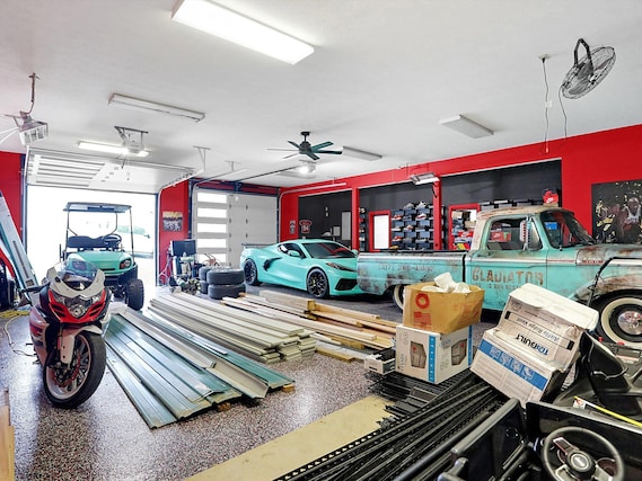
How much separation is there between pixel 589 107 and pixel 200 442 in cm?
613

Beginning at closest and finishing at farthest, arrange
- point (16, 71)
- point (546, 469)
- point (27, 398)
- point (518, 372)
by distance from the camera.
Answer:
point (546, 469) < point (518, 372) < point (27, 398) < point (16, 71)

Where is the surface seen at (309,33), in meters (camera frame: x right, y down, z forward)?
(-0.10, -1.88, 3.28)

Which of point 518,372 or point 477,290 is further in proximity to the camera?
point 477,290

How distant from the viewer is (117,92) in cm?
459

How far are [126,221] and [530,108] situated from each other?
23.4ft

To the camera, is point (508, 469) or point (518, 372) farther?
point (518, 372)

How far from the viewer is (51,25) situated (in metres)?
3.13

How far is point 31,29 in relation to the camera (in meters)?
3.18

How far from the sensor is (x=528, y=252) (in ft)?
14.5

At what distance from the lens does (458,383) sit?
2327mm

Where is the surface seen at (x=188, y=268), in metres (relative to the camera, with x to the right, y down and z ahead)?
(-3.04, 0.65, 8.37)

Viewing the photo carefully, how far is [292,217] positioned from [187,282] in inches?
223

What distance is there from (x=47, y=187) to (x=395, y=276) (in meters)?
8.47

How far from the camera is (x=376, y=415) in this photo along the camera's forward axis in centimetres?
242

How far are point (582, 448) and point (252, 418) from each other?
1830 mm

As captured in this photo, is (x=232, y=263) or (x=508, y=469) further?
(x=232, y=263)

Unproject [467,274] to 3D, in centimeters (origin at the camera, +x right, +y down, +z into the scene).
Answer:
(197, 45, 484)

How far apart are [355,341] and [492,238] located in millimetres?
2486

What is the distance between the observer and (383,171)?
9925 millimetres

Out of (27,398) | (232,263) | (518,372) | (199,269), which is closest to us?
(518,372)

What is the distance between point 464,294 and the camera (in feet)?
8.55

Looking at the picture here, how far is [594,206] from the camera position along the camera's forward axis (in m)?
6.12
